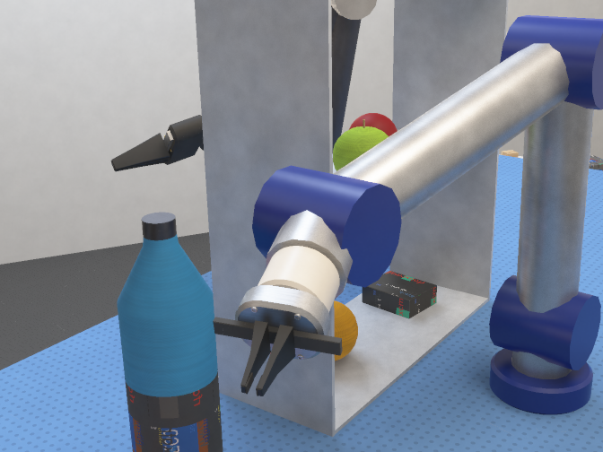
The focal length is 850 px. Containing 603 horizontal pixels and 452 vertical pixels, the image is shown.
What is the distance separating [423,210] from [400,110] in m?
0.157

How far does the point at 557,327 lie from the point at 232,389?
0.390 metres

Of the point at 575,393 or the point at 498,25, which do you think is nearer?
the point at 575,393

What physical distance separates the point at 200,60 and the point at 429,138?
0.919 ft

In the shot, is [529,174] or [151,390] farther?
[529,174]

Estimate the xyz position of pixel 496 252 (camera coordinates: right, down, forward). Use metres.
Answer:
(0.336, 0.046, 1.471)

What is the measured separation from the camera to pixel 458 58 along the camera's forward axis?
119.9 centimetres

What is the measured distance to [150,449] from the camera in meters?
0.782

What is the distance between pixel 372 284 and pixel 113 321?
1.280 ft

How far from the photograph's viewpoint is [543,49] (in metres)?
0.861

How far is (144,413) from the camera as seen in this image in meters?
0.770

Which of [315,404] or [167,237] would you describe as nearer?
[167,237]

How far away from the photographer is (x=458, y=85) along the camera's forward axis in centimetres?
121.2

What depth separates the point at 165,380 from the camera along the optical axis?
75.2 centimetres

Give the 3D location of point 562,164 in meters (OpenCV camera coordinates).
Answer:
(0.276, -0.065, 0.910)

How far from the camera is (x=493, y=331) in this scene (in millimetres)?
1017

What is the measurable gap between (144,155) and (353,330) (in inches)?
19.04

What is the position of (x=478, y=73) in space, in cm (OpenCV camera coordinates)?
(24.7, -21.3, 118.9)

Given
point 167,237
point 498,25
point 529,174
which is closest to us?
point 167,237

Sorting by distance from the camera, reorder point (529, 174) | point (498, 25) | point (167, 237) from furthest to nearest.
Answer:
point (498, 25) > point (529, 174) > point (167, 237)

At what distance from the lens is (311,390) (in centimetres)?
96.1

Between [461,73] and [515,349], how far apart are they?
16.10 inches

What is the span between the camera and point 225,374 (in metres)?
1.039
